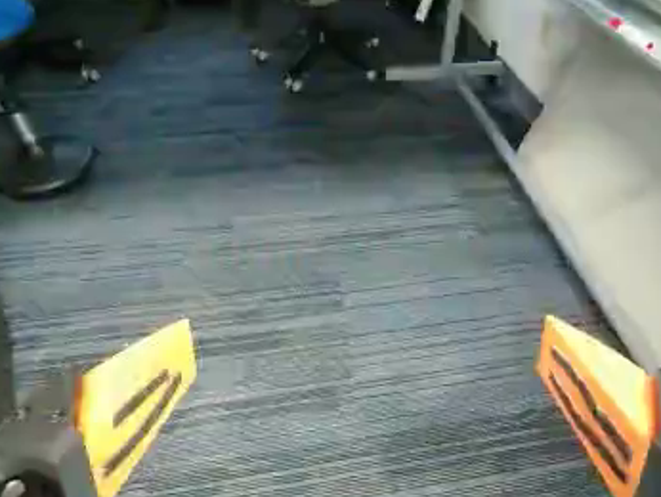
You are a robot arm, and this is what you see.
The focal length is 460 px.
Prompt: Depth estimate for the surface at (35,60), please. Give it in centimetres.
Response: 217.7 centimetres

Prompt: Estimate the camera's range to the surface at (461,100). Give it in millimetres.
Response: 1922 millimetres

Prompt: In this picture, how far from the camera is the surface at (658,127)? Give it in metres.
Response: 0.996 metres

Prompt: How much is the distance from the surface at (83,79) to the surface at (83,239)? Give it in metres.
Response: 1.094 metres

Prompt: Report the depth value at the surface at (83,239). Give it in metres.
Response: 1.405 metres

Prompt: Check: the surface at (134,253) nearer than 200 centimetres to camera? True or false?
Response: True

